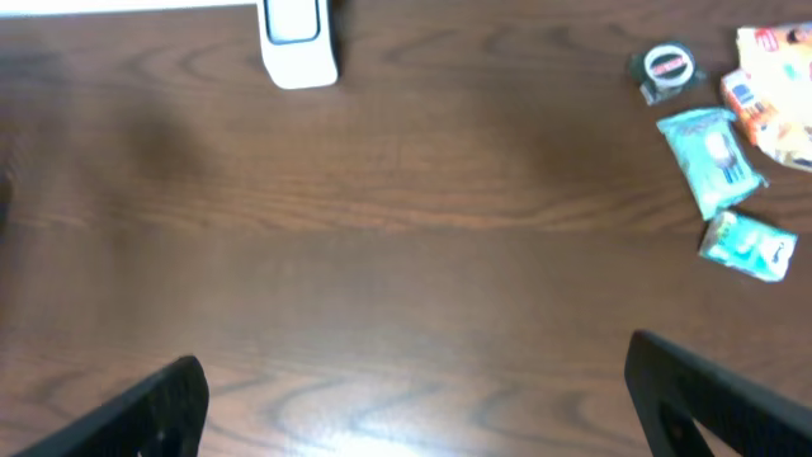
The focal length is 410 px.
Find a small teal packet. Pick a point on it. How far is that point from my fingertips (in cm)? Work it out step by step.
Where the fingertips would meet: pixel (401, 378), depth ≈ 9.5 cm
Small teal packet: pixel (723, 178), depth ≈ 45.5 cm
Forward = object depth − fingertip depth = 45.5 − 9.5 = 36.0 cm
Right of the fingertips ≈ 35.9 cm
Down from the fingertips ≈ -8.9 cm
Total distance = √(forward² + right² + down²) = √(36.0² + 35.9² + (-8.9)²) = 51.6 cm
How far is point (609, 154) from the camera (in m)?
0.503
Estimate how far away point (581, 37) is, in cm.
54.6
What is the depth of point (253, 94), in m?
0.580
